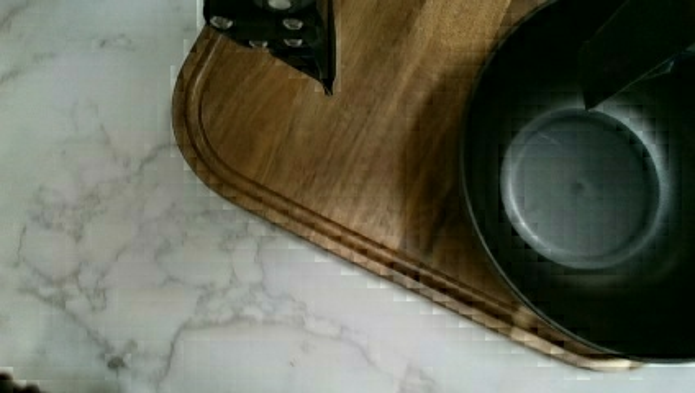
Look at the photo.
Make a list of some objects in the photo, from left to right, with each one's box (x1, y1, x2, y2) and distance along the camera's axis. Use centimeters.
- wooden cutting board: [174, 0, 638, 370], 28.4 cm
- black pot: [461, 0, 695, 362], 28.3 cm

